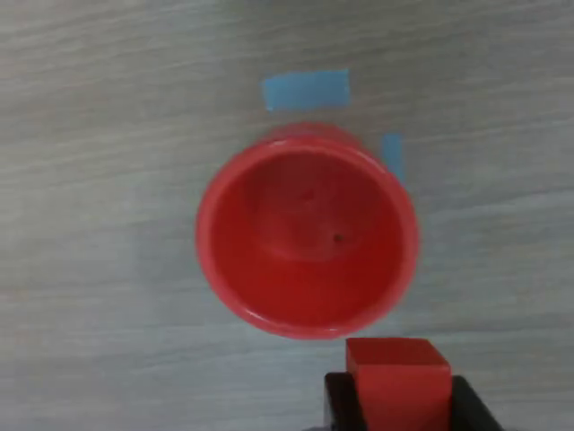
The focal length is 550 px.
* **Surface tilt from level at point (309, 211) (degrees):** 5
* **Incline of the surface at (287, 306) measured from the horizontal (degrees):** 89
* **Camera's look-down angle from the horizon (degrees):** 68
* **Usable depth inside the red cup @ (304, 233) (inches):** 3
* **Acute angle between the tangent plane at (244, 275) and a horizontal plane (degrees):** 88
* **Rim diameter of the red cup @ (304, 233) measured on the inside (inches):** 3
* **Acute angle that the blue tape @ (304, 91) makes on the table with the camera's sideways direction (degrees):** 5
